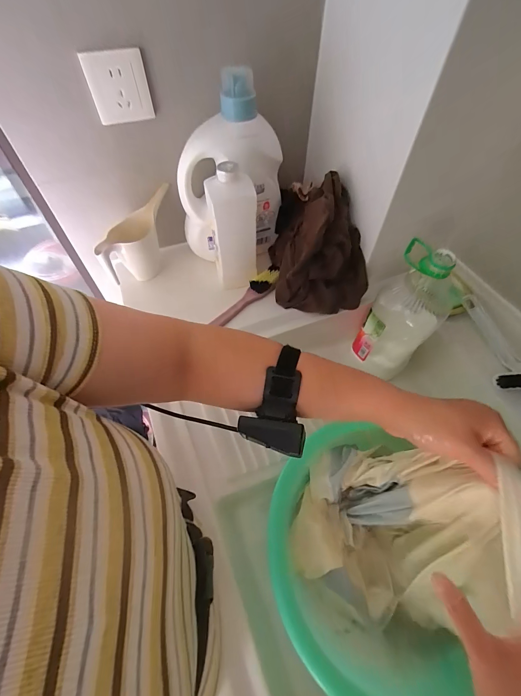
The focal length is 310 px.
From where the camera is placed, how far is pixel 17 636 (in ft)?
0.45

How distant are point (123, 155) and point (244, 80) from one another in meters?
0.24

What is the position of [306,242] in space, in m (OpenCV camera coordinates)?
(0.085, -0.194, 0.562)

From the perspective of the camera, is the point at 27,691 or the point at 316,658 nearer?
the point at 27,691

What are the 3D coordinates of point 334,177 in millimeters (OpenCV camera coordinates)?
(136, -312, 558)

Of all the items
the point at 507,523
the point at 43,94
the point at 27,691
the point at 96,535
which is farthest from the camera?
the point at 43,94

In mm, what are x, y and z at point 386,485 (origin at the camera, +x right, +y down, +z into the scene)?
(169, 185, 409)

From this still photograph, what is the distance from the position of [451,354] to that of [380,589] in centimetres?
42.5

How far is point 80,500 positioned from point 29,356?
9.5cm

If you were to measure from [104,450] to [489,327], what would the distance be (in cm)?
66.7

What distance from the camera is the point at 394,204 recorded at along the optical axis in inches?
20.39

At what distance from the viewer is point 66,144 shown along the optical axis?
0.52 meters

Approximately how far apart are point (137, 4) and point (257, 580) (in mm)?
839

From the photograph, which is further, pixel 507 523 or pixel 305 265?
pixel 305 265

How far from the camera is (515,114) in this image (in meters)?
0.43

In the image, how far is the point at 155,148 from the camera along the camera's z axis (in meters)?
0.54

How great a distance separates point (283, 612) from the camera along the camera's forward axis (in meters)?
0.39

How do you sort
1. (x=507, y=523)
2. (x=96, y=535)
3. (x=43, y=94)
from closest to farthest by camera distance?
(x=96, y=535) → (x=507, y=523) → (x=43, y=94)

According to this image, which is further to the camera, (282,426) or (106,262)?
(106,262)

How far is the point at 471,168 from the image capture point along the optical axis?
483mm

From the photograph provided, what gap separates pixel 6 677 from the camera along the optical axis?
0.13 metres

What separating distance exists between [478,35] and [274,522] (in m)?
0.64

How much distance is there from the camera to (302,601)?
1.324 ft
